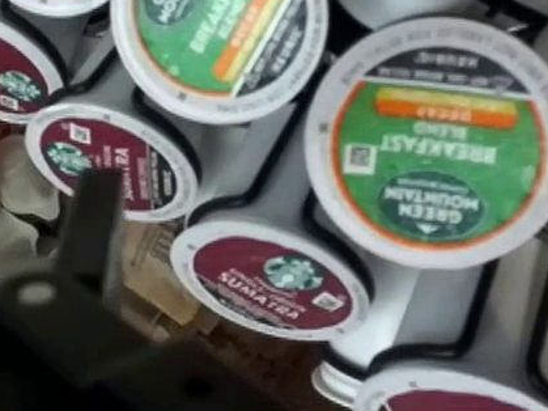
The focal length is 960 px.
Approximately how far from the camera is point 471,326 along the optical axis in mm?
205

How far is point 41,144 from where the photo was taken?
262 mm

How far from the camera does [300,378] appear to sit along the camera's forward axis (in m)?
0.441

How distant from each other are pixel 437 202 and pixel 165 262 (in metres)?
0.215

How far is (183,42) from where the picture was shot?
0.709 ft

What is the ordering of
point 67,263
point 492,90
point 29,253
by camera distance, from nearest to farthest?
1. point 67,263
2. point 492,90
3. point 29,253

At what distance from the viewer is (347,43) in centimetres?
22.8

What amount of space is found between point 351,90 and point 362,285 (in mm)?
57

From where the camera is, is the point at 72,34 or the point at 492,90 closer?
the point at 492,90

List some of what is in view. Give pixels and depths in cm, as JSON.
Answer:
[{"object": "green-lidded cup", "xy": [441, 142], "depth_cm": 18.9}, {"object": "maroon-lidded cup", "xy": [271, 279], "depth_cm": 23.4}]

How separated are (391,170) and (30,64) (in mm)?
130

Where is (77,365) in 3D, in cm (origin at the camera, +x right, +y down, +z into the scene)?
(-2.0, 1.6, 9.9)

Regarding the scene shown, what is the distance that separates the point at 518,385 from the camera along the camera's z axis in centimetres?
19.7

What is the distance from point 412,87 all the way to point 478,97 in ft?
0.040

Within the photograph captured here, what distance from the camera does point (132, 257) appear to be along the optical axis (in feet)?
1.291

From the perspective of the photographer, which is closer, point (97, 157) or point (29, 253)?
point (97, 157)

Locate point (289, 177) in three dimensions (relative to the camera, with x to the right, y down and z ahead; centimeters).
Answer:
(0.3, -0.7, 22.8)

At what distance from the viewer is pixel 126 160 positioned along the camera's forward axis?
0.255 meters
